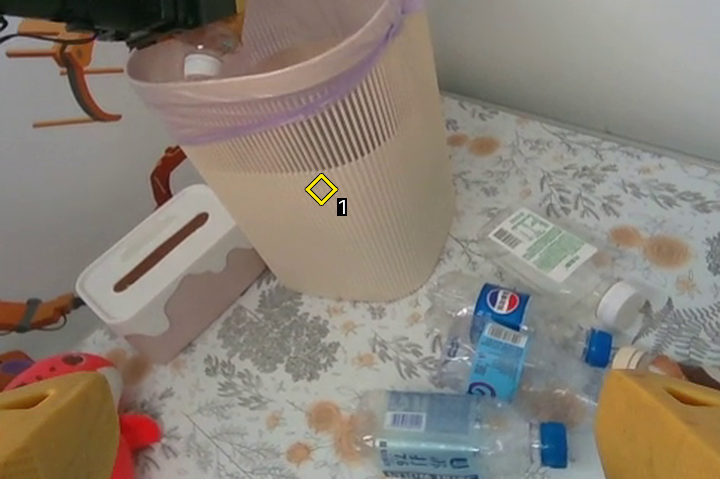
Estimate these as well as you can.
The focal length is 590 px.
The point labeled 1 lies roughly 41.4 centimetres from the fingertips.
